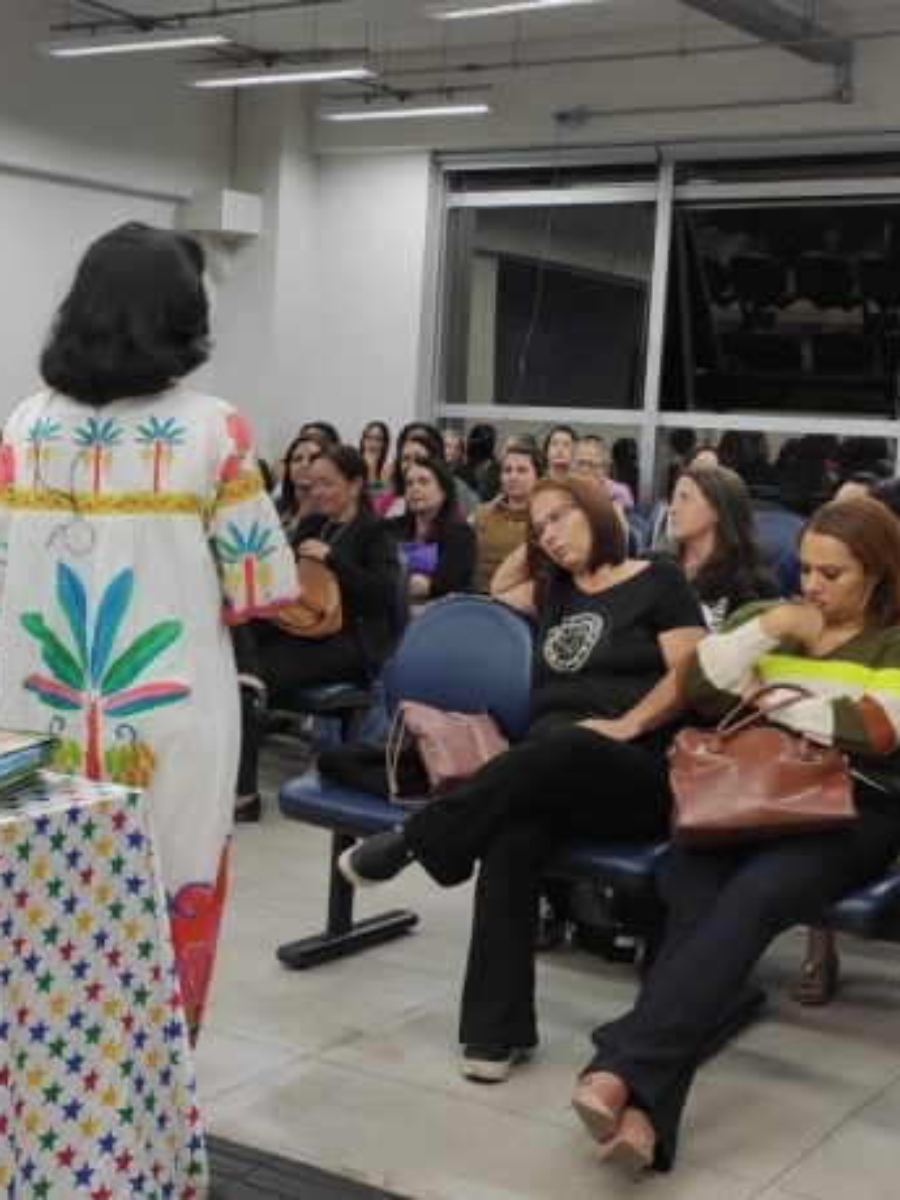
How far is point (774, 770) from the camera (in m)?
3.299
